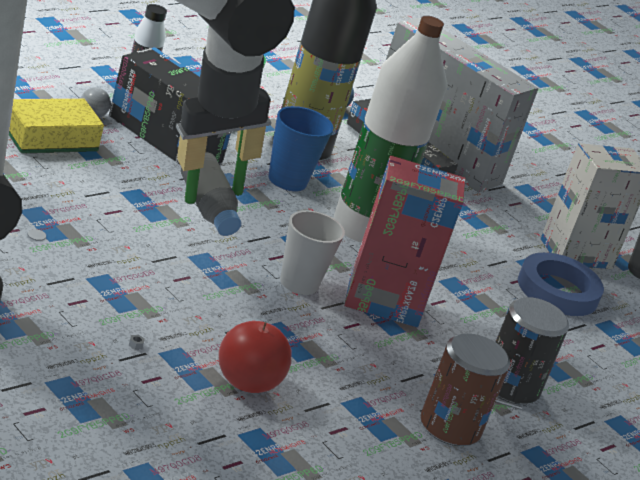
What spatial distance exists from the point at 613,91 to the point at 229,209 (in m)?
1.12

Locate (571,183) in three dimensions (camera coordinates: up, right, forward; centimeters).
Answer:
(7.7, 34.3, 230.6)

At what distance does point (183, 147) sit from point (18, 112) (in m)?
0.37

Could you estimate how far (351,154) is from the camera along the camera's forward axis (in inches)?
96.06

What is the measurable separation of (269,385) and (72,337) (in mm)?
228

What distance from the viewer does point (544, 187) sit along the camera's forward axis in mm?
2515

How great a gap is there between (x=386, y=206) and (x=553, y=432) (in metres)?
0.33

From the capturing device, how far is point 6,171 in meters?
2.15

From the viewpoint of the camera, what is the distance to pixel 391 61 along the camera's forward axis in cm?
213.9

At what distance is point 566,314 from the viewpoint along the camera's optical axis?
222.0 centimetres

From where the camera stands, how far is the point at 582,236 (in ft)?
7.57

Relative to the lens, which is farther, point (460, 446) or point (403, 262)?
point (403, 262)

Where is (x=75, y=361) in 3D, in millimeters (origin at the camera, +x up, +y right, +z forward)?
(-133, -268, 1858)

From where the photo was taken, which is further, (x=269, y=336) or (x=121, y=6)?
(x=121, y=6)

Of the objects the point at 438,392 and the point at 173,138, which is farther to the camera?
the point at 173,138

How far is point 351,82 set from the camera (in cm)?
235.1

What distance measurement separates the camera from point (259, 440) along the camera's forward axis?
1.83 meters
